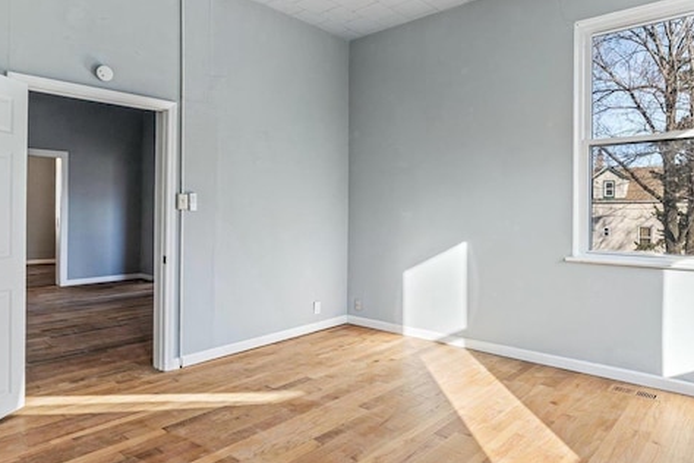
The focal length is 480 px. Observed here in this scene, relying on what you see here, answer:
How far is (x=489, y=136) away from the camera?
14.1 feet

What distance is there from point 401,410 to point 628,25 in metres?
3.33

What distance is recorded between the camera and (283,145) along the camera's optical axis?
4775 millimetres

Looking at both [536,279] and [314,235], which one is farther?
[314,235]

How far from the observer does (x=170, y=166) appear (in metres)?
3.88

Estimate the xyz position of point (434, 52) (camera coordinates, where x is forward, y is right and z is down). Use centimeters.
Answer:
(468, 87, -178)

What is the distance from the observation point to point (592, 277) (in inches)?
148

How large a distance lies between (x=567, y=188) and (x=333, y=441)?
105 inches

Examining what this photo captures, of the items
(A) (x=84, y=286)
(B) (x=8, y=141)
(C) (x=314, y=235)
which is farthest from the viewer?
(A) (x=84, y=286)

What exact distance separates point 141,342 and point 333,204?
241cm

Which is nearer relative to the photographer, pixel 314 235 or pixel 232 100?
pixel 232 100

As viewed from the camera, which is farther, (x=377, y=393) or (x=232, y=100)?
(x=232, y=100)

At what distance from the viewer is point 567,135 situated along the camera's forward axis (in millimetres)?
3850

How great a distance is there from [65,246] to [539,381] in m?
7.69

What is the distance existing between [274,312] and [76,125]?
581cm

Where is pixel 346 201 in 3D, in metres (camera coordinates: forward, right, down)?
(5.51, 0.00, -0.35)

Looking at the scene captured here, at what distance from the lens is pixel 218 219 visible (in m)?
4.24

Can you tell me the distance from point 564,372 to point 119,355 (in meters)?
3.81

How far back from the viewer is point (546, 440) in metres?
2.73

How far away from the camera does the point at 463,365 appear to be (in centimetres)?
404

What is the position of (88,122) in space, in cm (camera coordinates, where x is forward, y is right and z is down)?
(832, -448, -190)

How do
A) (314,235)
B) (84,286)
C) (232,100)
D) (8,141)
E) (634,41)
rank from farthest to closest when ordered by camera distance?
1. (84,286)
2. (314,235)
3. (232,100)
4. (634,41)
5. (8,141)

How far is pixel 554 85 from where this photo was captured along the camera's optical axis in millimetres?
3909
